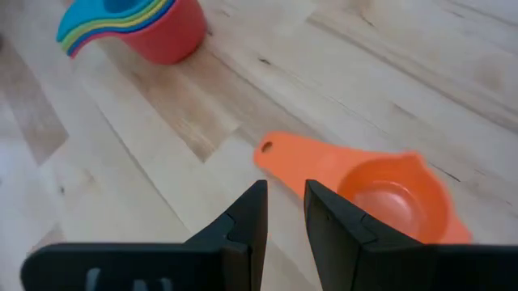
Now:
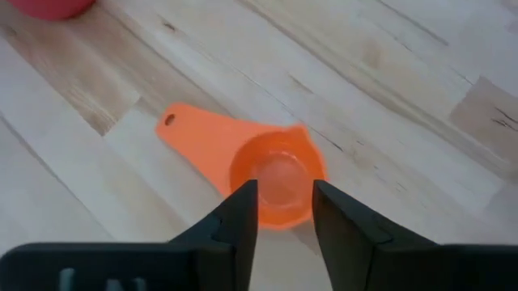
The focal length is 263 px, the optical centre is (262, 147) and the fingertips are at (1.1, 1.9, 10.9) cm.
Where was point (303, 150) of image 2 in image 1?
[417, 181]
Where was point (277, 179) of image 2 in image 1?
[382, 210]
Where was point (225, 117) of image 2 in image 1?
[325, 144]
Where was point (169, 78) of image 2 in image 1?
[265, 109]
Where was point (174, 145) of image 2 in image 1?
[273, 172]
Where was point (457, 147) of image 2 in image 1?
out of view
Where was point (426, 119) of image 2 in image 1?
out of view
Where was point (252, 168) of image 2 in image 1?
[354, 197]
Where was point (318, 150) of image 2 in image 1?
[438, 180]
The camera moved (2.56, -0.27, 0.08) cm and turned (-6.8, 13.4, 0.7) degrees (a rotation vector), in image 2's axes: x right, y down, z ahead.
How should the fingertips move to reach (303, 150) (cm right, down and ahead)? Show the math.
In image 1: (417, 181)
Lens distortion: small
Without the rotation = (417, 181) rotated by (6.8, -13.4, -0.7) degrees = (342, 146)
Disparity in x = 342 - 303 = 39 px
Pixels from centre = 342 - 262 = 80 px
Depth = (focal length × move right - pixels from centre × move ahead) / disparity = (263 × 2.56 - 80 × 0.08) / 39 = (673.28 - 6.4) / 39 = 666.88 / 39 = 17.1 cm
Right of the camera = (x - centre x) × depth / focal length = (303 - 262) × 17.1 / 263 = 2.7 cm
Down from the camera = (y - centre y) × depth / focal length = (150 - 147) × 17.1 / 263 = 0.2 cm
Offset = (right, down, depth) - fingertips = (2.7, 0.2, 17.1) - (1.1, 1.9, 10.9) = (1.6, -1.7, 6.2) cm
Is that point where the fingertips would close? no
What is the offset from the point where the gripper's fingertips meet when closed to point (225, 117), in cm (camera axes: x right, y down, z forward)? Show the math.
In image 1: (325, 144)
Lens distortion: small
Without the rotation = (325, 144) rotated by (6.8, -13.4, -0.7) degrees = (262, 113)
Disparity in x = 262 - 225 = 37 px
Pixels from centre = 262 - 262 = 0 px
Depth = (focal length × move right - pixels from centre × move ahead) / disparity = (263 × 2.56 - 0 × 0.08) / 37 = (673.28 - 0) / 37 = 673.28 / 37 = 18.2 cm
Right of the camera = (x - centre x) × depth / focal length = (225 - 262) × 18.2 / 263 = -2.6 cm
Down from the camera = (y - centre y) × depth / focal length = (117 - 147) × 18.2 / 263 = -2.1 cm
Offset = (right, down, depth) - fingertips = (-2.6, -2.1, 18.2) - (1.1, 1.9, 10.9) = (-3.7, -4.0, 7.3) cm
Is that point where the fingertips would close? no
